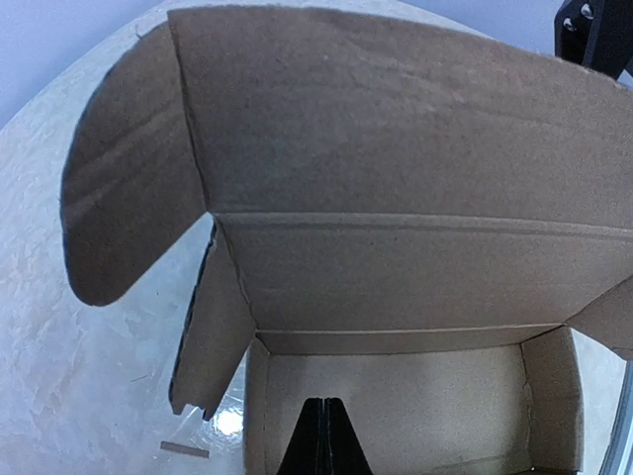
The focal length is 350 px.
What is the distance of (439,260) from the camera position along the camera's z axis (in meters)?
0.106

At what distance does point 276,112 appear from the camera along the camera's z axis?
6.3 centimetres

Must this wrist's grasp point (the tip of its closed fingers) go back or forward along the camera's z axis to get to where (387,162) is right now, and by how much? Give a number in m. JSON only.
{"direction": "back", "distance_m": 0.022}

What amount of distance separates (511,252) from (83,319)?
257 mm

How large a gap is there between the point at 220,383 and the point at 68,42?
19.61 inches

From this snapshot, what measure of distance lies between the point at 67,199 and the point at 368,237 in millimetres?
74

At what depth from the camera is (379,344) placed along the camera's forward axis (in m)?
0.185

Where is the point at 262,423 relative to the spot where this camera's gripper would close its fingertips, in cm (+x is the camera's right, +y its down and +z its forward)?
(-3.3, 5.6, 8.7)

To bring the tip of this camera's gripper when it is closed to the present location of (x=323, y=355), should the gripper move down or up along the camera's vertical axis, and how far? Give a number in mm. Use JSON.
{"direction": "down", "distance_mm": 20}

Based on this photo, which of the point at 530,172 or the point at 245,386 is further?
the point at 245,386

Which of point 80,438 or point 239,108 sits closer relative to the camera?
point 239,108

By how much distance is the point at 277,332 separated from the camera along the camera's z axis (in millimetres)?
166

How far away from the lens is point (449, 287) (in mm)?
123

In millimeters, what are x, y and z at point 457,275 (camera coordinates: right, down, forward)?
(49, 13, 115)

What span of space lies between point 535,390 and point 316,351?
0.486ft

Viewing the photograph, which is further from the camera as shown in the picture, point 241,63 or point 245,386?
point 245,386

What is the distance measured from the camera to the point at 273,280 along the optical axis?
119mm

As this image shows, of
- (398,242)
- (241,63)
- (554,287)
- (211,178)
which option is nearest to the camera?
(241,63)

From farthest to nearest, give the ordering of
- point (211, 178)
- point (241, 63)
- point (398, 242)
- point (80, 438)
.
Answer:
point (80, 438) → point (398, 242) → point (211, 178) → point (241, 63)

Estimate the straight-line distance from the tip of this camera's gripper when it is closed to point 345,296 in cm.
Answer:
4.6

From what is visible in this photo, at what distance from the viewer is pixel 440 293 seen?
0.127 meters

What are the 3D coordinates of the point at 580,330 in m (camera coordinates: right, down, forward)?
(0.151, 0.053, 0.157)

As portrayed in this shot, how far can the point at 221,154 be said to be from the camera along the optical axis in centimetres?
7.1

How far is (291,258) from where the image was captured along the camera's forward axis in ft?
0.348

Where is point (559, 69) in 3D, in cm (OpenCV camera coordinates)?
(4.5, -3.1, 4.9)

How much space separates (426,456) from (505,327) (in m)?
0.091

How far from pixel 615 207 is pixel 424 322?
0.325 ft
